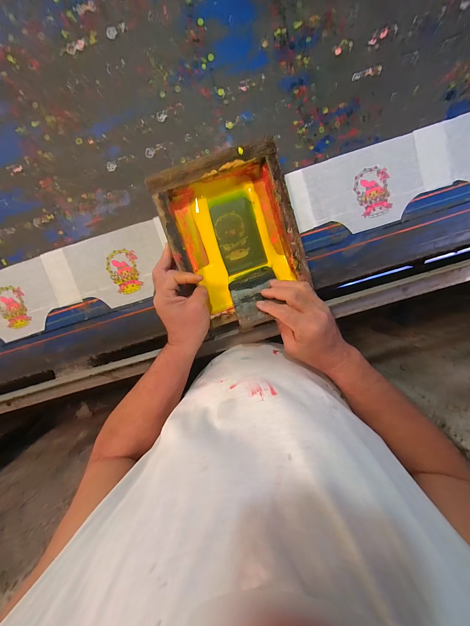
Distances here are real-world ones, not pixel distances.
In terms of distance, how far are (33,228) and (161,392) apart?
416 mm

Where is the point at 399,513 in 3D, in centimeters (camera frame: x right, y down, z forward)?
(14.7, 18.0, 20.7)

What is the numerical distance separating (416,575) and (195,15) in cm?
78.4

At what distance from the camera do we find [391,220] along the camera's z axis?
0.43 m

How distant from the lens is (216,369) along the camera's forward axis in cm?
41.1

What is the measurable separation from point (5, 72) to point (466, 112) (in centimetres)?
84.9

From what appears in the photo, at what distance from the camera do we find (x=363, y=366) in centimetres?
35.9

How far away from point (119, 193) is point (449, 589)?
2.095 ft

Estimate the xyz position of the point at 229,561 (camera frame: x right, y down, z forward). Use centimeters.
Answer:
(-0.4, 18.9, 17.6)

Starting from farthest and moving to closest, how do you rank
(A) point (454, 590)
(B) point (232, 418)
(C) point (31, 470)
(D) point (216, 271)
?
(C) point (31, 470) → (D) point (216, 271) → (B) point (232, 418) → (A) point (454, 590)

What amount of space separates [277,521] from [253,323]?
236mm

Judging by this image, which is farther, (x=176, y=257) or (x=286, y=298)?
(x=176, y=257)

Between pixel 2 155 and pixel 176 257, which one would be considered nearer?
pixel 176 257

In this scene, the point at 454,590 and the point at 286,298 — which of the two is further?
the point at 286,298

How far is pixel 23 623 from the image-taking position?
17.0 centimetres

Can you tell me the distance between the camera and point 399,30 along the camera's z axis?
40.0 centimetres

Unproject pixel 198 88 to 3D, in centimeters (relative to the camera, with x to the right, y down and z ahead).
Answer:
(-6.7, -40.8, 41.9)

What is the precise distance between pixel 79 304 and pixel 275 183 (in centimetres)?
44.2

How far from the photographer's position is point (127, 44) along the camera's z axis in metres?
0.42

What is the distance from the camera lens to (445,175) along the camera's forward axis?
0.42 meters

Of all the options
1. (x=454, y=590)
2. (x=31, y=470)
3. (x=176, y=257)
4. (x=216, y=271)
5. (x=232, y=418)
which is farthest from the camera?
(x=31, y=470)

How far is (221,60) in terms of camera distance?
41.3cm

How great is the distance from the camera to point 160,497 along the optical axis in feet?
0.75
